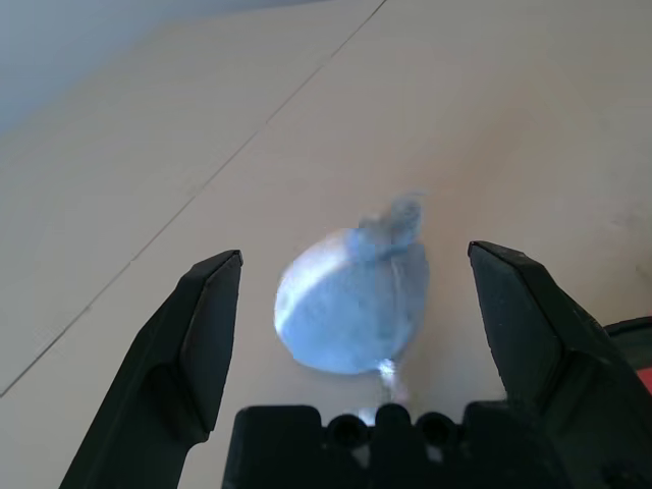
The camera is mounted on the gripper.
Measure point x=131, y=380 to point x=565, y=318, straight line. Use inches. 3.3 in
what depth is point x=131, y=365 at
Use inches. 3.0 in
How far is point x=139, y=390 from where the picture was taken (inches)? 2.8 in
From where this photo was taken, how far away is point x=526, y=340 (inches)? 3.4 in
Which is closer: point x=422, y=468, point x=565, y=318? point x=422, y=468
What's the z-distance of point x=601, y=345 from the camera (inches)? 2.9 in
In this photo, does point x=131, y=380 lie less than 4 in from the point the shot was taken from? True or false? true
